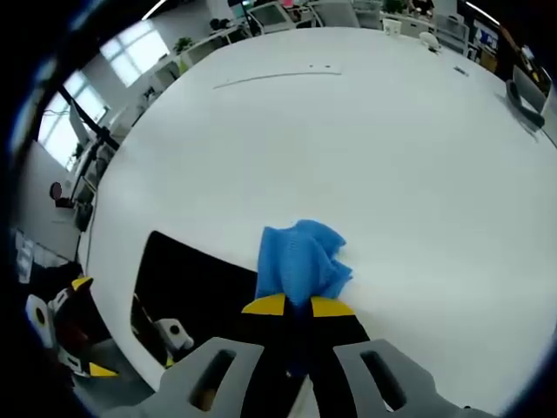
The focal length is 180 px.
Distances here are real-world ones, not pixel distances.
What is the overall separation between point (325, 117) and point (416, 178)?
0.133 m

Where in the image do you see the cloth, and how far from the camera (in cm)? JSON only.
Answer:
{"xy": [300, 259], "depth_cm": 10.7}

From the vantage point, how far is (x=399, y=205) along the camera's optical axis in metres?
0.145

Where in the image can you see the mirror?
(196, 287)

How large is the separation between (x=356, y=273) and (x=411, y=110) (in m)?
0.235

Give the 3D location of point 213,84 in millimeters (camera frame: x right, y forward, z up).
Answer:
(-188, 361, 328)

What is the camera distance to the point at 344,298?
127mm

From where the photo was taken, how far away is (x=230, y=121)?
0.831 feet

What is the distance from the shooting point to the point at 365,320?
0.116m

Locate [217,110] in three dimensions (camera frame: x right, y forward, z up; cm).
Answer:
(-12.8, 28.3, 18.7)

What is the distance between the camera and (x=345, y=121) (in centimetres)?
19.9

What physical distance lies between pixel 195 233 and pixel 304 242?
0.131 metres

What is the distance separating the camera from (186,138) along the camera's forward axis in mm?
270

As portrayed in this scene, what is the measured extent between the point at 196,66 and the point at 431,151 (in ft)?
3.084

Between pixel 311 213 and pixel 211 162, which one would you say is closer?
pixel 311 213

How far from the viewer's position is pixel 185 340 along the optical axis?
131 millimetres

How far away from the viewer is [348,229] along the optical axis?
14.8cm

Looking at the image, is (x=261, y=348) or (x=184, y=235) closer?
(x=261, y=348)

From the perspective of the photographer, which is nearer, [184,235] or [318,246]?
[318,246]
